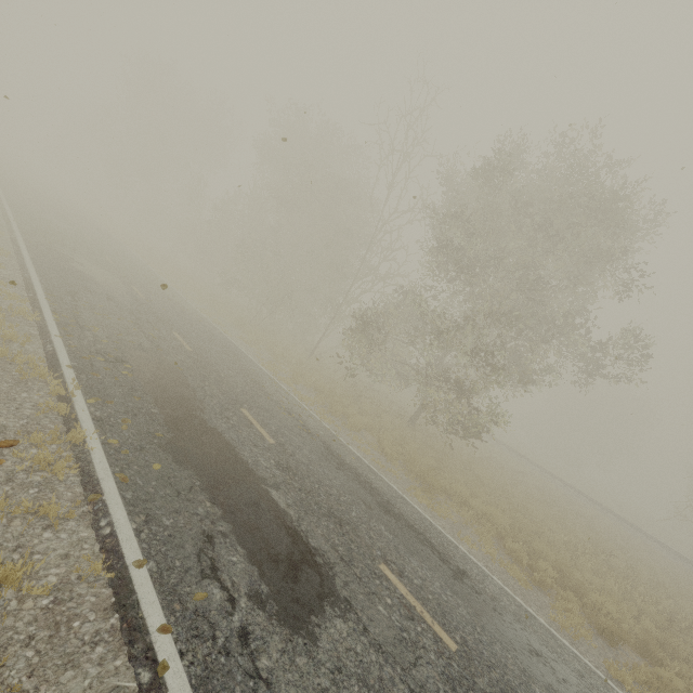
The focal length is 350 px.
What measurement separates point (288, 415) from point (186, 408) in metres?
3.47

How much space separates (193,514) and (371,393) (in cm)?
1692

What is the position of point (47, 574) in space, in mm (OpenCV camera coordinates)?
(-2955, 2250, 3420)

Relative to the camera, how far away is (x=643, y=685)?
7.20 m

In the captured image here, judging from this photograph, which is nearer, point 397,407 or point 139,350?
point 139,350

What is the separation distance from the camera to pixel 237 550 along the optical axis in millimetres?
4656

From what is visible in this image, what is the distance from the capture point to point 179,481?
5.32m

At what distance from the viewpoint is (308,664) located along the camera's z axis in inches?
146

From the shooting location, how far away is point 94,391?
21.1 feet

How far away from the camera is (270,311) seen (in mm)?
25875

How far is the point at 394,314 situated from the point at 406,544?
1129 centimetres

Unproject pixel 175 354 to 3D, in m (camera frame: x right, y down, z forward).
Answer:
(-4.99, 0.24, 10.14)

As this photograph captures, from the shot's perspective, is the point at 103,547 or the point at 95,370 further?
the point at 95,370

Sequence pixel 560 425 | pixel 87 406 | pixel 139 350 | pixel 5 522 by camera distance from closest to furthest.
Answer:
pixel 5 522 → pixel 87 406 → pixel 139 350 → pixel 560 425

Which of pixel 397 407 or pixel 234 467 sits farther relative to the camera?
pixel 397 407

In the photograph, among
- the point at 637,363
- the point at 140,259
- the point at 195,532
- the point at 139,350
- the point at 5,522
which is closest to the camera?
the point at 5,522

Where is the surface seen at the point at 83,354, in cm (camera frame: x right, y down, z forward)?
(-567, 18, 749)

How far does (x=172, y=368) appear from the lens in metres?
9.08

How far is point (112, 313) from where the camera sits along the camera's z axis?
34.9ft

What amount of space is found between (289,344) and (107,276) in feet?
34.1

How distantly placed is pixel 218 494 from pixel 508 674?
16.7 feet
